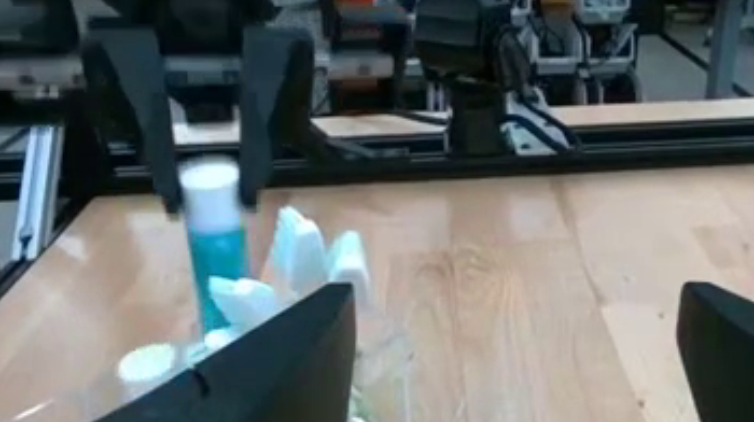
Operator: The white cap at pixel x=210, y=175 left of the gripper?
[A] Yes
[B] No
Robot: [A] Yes
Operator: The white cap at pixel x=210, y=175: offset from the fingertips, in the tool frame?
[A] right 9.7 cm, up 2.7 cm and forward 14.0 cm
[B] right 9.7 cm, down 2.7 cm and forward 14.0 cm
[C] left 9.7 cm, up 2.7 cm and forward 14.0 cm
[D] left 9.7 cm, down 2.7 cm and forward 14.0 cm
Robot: [D] left 9.7 cm, down 2.7 cm and forward 14.0 cm
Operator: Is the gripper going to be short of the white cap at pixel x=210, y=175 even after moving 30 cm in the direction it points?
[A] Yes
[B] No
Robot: [B] No
